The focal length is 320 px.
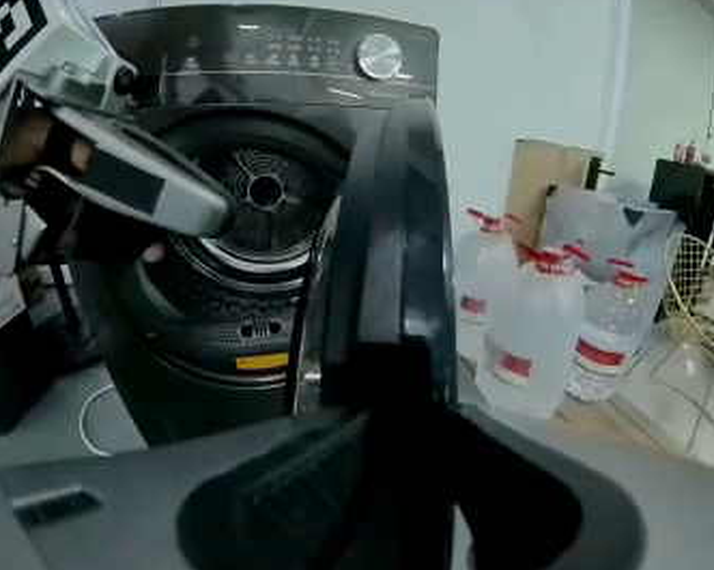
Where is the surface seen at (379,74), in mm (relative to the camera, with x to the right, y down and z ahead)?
(23, -291, 394)

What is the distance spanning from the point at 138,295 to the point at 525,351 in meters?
0.864

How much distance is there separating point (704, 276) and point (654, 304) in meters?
0.957

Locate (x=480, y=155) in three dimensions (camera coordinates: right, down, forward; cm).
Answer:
(53.6, -56.7, 128.2)

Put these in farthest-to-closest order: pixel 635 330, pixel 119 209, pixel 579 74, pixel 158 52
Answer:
pixel 579 74 > pixel 635 330 > pixel 158 52 > pixel 119 209

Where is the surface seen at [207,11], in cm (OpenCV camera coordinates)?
(-21.0, -34.3, 32.7)

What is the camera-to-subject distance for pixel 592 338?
3.126ft

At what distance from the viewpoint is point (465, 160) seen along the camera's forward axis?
1.280 m

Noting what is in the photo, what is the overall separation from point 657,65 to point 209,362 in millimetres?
2908

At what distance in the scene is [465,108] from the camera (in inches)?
46.25

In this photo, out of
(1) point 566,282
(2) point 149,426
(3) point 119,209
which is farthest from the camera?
(1) point 566,282

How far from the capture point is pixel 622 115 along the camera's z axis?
1431 millimetres

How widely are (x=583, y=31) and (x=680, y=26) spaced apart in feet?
4.727

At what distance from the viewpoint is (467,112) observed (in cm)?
118.3

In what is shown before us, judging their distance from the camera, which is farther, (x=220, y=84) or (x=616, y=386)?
(x=616, y=386)

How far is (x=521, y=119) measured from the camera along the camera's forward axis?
4.054ft

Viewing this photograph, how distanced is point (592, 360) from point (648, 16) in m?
2.320

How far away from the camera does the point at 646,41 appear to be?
1249 mm

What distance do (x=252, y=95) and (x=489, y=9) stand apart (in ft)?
4.136

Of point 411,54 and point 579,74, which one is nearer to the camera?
point 411,54

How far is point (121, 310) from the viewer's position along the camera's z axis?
0.512 meters

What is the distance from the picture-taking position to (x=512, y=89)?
116.5 cm

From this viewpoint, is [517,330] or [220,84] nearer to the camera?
[220,84]
